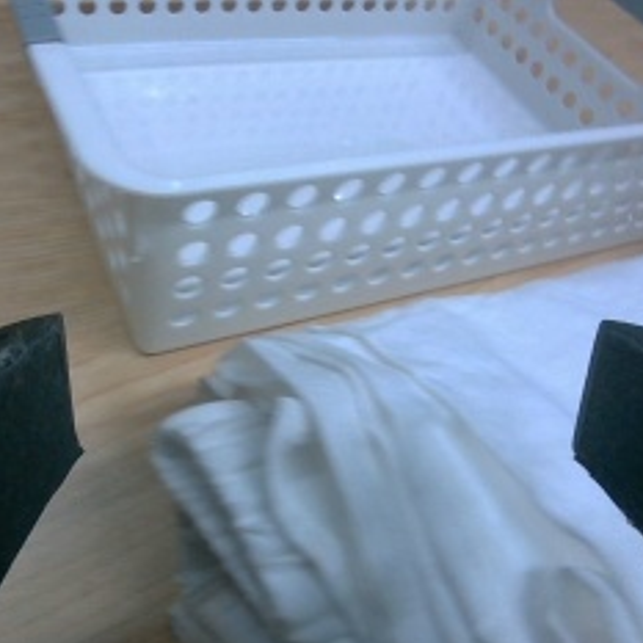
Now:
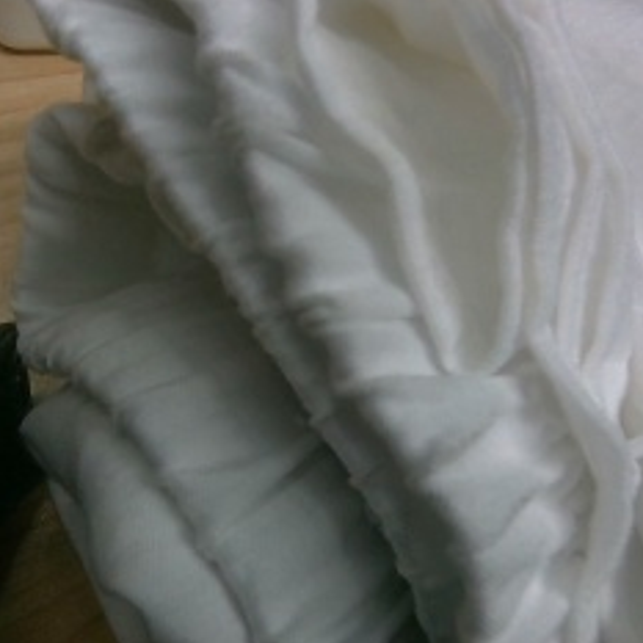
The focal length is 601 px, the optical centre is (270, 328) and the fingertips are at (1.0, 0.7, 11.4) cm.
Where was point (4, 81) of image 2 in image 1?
[145, 377]
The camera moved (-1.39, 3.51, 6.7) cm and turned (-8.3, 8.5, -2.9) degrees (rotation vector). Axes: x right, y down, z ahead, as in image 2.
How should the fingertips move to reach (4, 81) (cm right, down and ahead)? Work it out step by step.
Match in image 1: (145, 377)
Lens distortion: small
Without the rotation = (145, 377) rotated by (8.3, -8.5, 2.9) degrees = (48, 281)
Parallax in y = 281 - 81 = 200 px
Pixels from centre = 281 - 328 = -47 px
Depth = (focal length * move down - pixels from centre * move ahead) / parallax = (601 * 3.51 - (-47) * 6.7) / 200 = (2109.51 - (-314.9)) / 200 = 2424.41 / 200 = 12.1 cm
Right of the camera = (x - centre x) * depth / focal length = (4 - 270) * 12.1 / 601 = -5.4 cm
Down from the camera = (y - centre y) * depth / focal length = (81 - 328) * 12.1 / 601 = -5.0 cm
From the fingertips = (right, down, depth) - fingertips = (-5.4, -5.0, 12.1) - (1.0, 0.7, 11.4) = (-6.4, -5.7, 0.7) cm
Is that point where the fingertips would close? no
